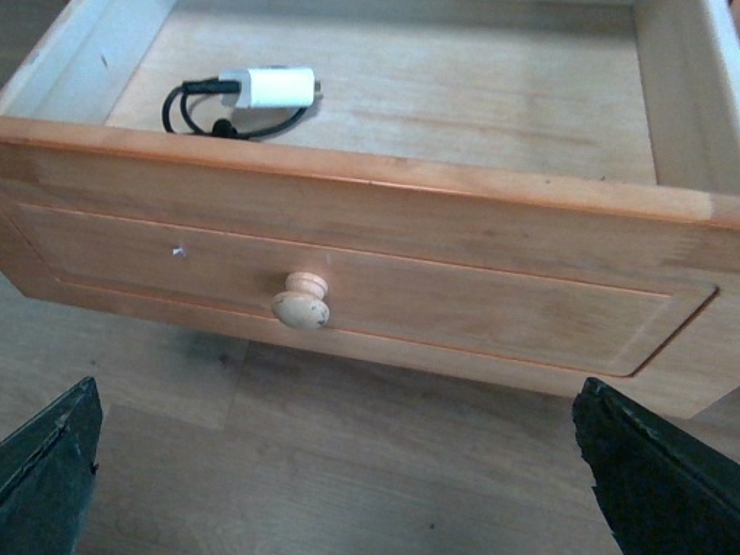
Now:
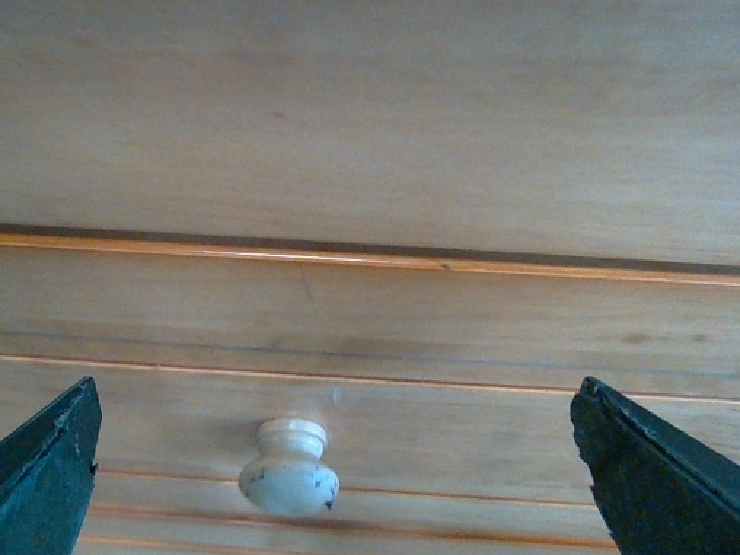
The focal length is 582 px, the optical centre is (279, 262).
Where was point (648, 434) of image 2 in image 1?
on the gripper
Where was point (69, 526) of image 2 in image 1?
on the gripper
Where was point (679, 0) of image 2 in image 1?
out of view
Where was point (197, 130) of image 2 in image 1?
out of view
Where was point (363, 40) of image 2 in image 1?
out of view
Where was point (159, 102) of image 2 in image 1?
out of view
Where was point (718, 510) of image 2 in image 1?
on the gripper
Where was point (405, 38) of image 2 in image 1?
out of view
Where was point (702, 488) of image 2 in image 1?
on the gripper
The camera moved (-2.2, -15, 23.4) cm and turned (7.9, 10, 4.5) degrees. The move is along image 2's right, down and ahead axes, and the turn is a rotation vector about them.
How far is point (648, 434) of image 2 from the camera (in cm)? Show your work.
Match in image 1: it moves with the camera, so can't triangulate
Estimated depth ≈ 8.3 cm
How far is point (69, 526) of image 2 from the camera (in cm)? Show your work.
Match in image 1: it moves with the camera, so can't triangulate
Estimated depth ≈ 8.8 cm
